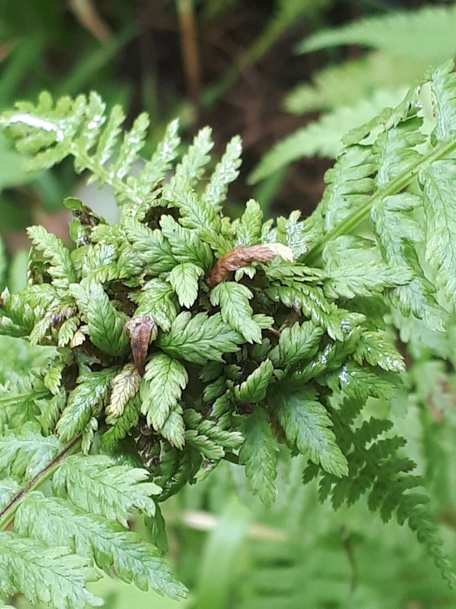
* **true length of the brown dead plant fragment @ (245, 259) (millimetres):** 15
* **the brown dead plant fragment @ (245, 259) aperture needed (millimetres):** 4
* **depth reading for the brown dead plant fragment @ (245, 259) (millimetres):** 164
